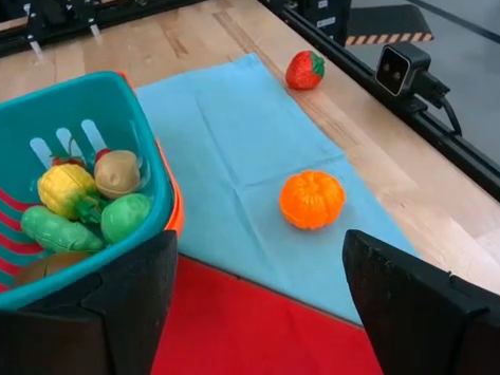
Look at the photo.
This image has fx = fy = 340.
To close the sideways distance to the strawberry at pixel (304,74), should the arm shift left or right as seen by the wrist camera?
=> right
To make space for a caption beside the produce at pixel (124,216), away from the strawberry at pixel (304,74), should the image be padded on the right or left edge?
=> left
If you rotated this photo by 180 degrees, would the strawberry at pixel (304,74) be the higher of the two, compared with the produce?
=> no
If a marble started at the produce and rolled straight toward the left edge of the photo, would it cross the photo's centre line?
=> no
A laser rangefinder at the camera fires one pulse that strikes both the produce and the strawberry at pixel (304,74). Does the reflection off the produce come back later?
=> no
